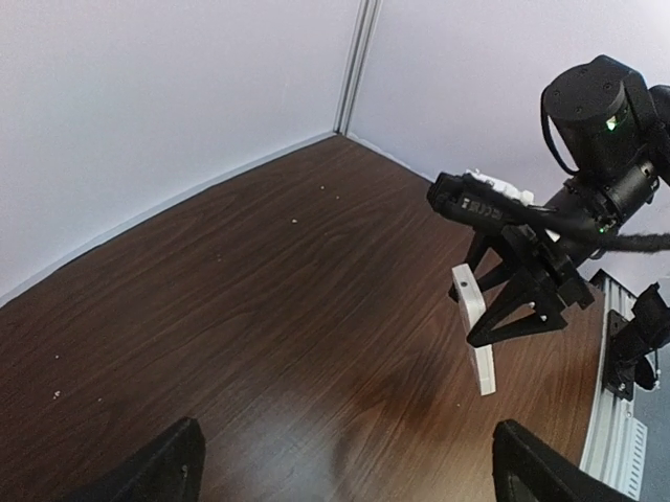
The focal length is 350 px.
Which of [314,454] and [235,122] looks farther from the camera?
[235,122]

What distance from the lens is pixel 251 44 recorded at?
503mm

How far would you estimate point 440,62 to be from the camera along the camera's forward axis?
64.3 cm

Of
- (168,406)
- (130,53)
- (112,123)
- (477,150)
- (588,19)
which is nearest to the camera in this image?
(168,406)

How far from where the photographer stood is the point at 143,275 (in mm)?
413

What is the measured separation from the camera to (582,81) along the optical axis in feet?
0.55

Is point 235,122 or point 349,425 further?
point 235,122

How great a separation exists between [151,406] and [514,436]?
345mm

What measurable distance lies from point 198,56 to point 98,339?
1.369 feet

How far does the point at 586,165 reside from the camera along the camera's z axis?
193mm

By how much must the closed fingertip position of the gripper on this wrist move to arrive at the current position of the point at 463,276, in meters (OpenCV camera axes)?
(0.098, -0.040, 0.189)

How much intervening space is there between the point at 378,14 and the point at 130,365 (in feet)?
2.68

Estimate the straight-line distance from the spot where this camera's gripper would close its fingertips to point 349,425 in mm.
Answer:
270

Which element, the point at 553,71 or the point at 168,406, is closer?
the point at 168,406

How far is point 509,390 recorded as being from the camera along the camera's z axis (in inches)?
15.65

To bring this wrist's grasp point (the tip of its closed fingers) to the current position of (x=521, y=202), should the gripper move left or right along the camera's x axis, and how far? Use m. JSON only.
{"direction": "right", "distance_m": 0.124}

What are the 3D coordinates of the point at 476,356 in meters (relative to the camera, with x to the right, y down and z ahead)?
(0.112, 0.080, 0.275)

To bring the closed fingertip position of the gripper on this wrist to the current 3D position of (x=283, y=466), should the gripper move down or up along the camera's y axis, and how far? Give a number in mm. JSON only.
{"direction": "down", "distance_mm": 143}

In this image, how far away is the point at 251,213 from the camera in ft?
1.76

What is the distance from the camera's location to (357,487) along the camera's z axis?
0.29 m

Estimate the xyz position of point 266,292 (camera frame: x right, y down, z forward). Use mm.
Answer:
(-98, 39, 438)

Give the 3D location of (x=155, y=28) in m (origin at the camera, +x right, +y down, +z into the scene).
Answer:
(-0.253, -0.313, 0.355)

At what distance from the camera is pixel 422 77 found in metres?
0.69

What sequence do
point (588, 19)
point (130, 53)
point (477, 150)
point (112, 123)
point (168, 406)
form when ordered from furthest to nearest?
point (477, 150), point (588, 19), point (112, 123), point (130, 53), point (168, 406)

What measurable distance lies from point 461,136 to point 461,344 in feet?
1.54

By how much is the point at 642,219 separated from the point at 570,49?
14.02 inches

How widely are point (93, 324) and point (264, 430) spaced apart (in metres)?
0.24
